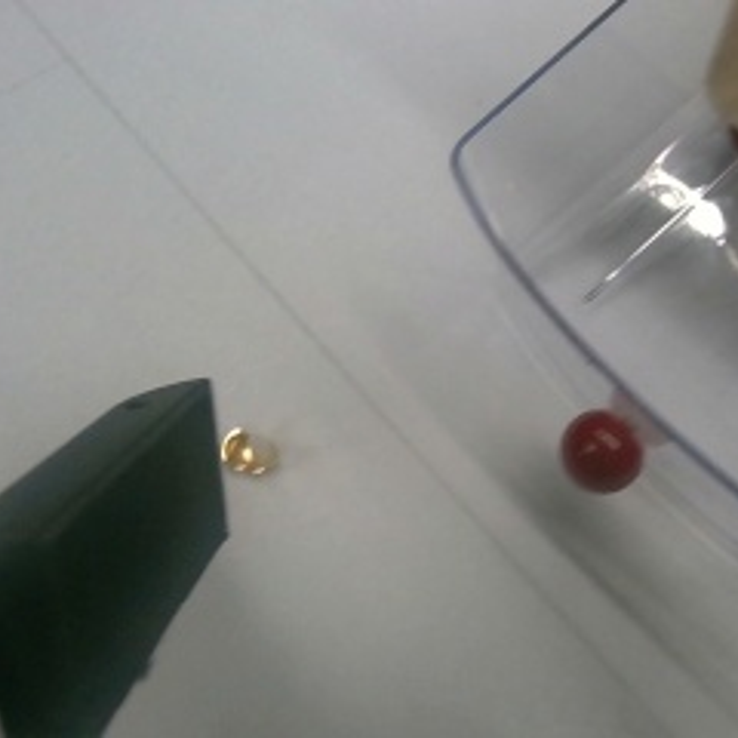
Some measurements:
the red ball @ 601,444 depth estimate: 13.3 centimetres
width of the red ball @ 601,444 in scene: 1.6 centimetres
